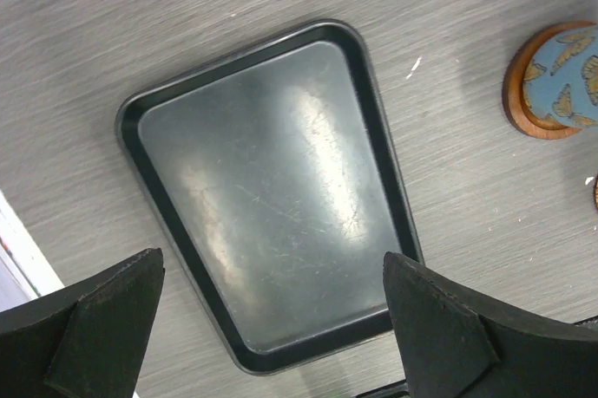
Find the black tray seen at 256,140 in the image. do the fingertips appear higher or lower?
lower
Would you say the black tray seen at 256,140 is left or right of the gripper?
left
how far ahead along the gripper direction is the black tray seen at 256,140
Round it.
0.21 metres
